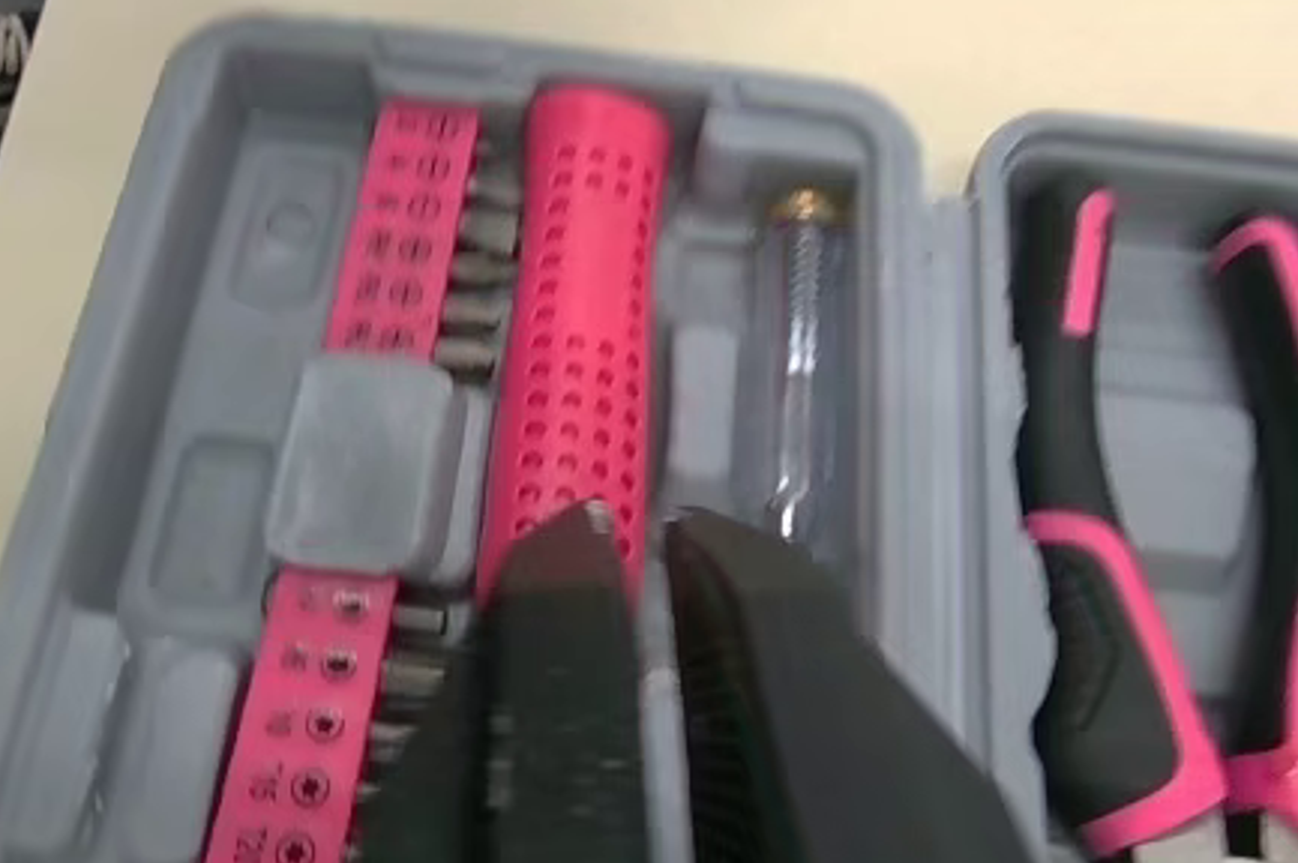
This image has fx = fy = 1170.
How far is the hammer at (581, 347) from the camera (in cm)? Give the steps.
Actual span ≈ 2.1 cm
Endpoints: (509, 340), (652, 354)
Apparent span = √((652 - 509)² + (354 - 340)²) = 144 px
Distance = focal length × actual span / apparent span = 1170 × 2.1 / 144 = 17.1 cm
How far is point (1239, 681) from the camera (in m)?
0.158
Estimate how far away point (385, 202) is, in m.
0.182
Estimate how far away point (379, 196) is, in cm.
18.2
